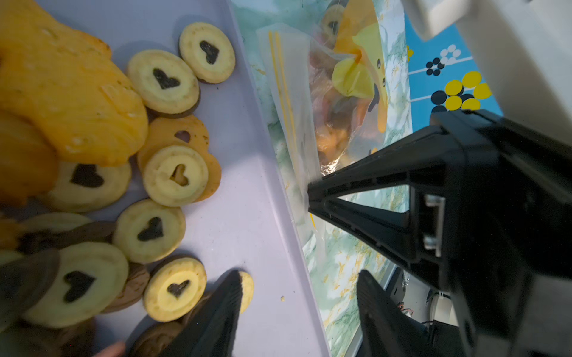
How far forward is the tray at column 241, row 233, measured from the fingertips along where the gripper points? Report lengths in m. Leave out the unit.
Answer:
0.049
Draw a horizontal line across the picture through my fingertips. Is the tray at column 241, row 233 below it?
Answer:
no
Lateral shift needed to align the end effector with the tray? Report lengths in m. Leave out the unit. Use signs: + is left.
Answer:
+0.040
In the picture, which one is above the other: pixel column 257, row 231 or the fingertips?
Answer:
pixel column 257, row 231
